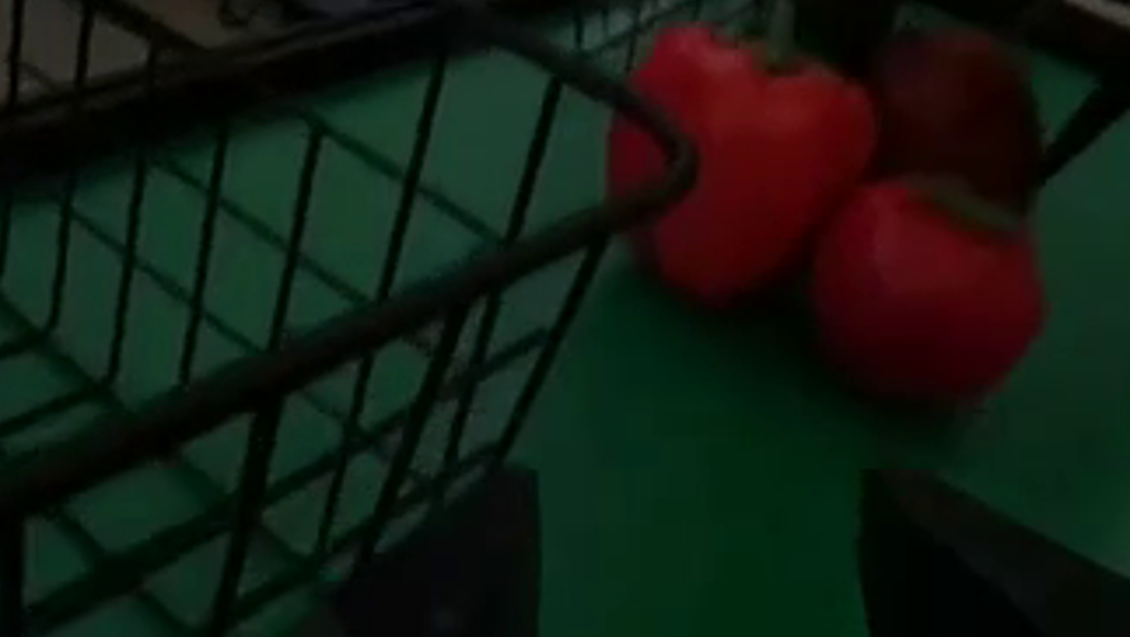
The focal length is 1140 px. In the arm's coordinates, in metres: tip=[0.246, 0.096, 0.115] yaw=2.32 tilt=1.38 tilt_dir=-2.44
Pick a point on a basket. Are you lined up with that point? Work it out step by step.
Basket: pixel (26, 313)
Going straight down, the gripper lands: below the picture
Offset right in the picture ≈ -0.141 m
Offset up in the picture ≈ 0.168 m
Picture right, in the arm's axes = (cos(yaw), sin(yaw)) = (cos(2.32), sin(2.32)) = (-0.681, 0.732)
Picture up, in the arm's axes = (-sin(yaw), cos(yaw)) = (-0.732, -0.681)
Move = offset right × picture right + offset up × picture up = -0.141 × (-0.681, 0.732) + 0.168 × (-0.732, -0.681) = (-0.027, -0.218) m
Target = tip + move = (0.246, 0.096) + (-0.027, -0.218) = (0.219, -0.122) m
Distance to move = √((-0.027)² + (-0.218)²) = 0.220 m
Lined up (within 0.02 m)? 0.220 ≥ 0.02, so no
